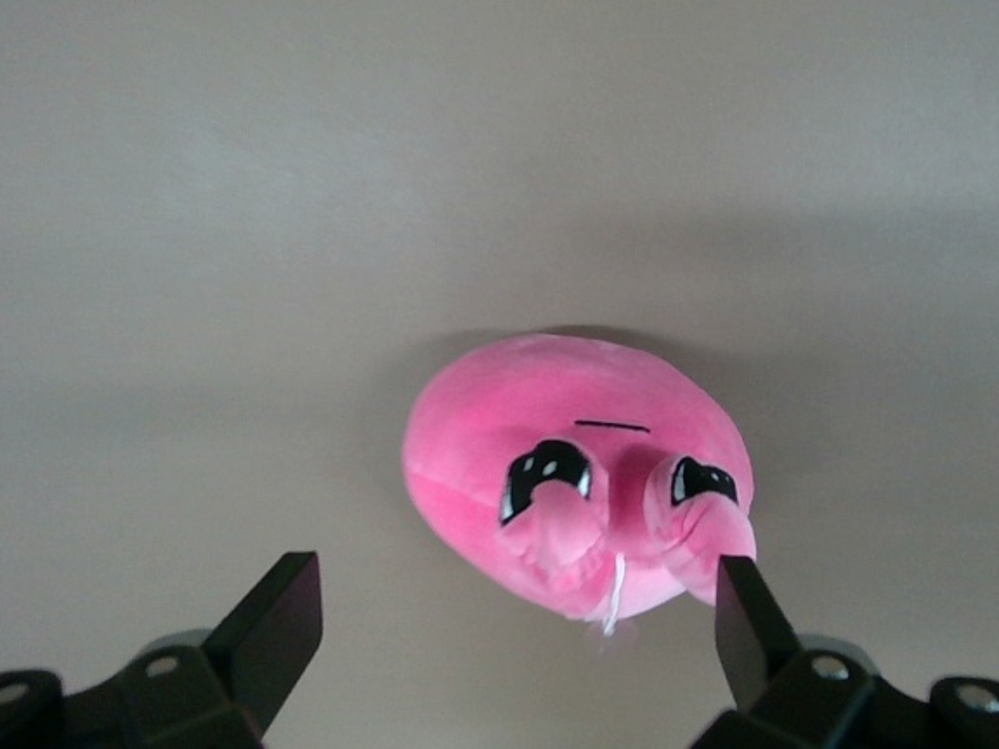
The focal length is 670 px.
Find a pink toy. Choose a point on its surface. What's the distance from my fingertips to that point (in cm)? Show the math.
Where the fingertips would meet: at (518, 594), depth ≈ 16.4 cm
Pink toy: at (573, 463), depth ≈ 26.3 cm
Ahead = object depth − fingertip depth = 26.3 − 16.4 = 9.9 cm
Right of the fingertips ≈ 1.5 cm
Down from the fingertips ≈ -1.4 cm
Distance = √(ahead² + right² + down²) = √(9.9² + 1.5² + (-1.4)²) = 10.1 cm
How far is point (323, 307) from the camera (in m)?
0.418
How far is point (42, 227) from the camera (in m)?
0.404
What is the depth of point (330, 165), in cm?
40.1
